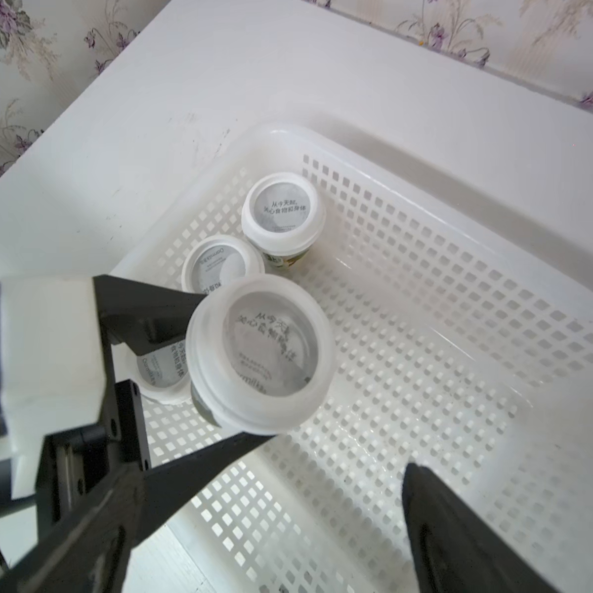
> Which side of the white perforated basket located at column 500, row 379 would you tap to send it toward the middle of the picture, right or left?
right
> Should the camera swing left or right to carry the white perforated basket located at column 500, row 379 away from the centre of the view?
left
